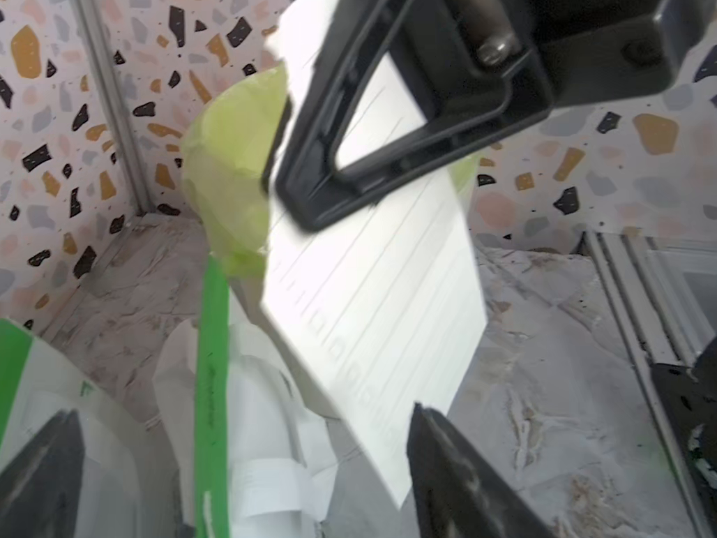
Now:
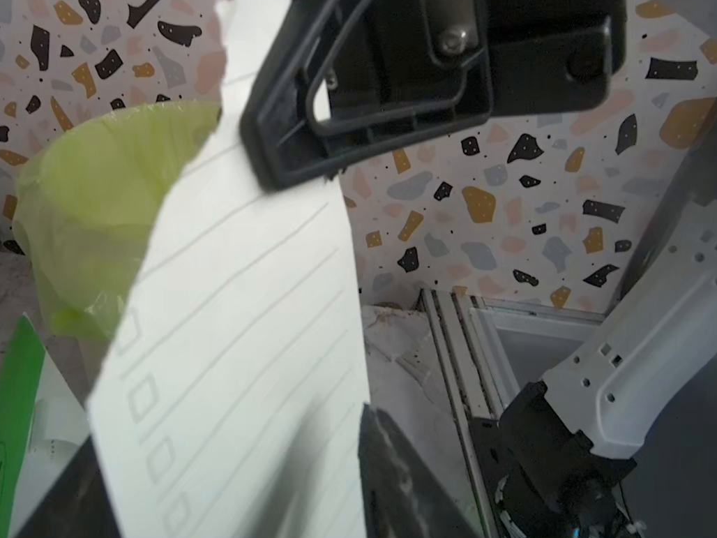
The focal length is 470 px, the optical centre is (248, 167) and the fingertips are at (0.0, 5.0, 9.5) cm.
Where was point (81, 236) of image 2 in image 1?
[246, 186]
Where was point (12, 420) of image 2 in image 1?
[217, 337]
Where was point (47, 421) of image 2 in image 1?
[240, 340]
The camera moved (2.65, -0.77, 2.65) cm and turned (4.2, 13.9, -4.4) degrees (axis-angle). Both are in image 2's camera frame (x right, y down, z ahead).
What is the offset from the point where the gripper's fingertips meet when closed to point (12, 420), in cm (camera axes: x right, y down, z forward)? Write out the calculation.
Match in image 1: (217, 337)
Lens distortion: small
Without the rotation = (217, 337) rotated by (-4.2, -13.9, 4.4) degrees = (80, 380)
Parallax in x = 80 − 12 = 68 px
Pixels from centre = 80 − 248 = -168 px
Depth = (focal length × move right − pixels from centre × move ahead) / parallax = (470 × 2.65 − (-168) × 2.65) / 68 = (1245.5 − (-445.2)) / 68 = 1690.7 / 68 = 24.9 cm
Right of the camera ≈ -12.5 cm
Down from the camera ≈ 12.5 cm
Offset = (right, down, depth) − fingertips = (-12.5, 12.5, 24.9) − (0.0, 5.0, 9.5) = (-12.5, 7.5, 15.4) cm
Would closing now pinch that exact spot? no
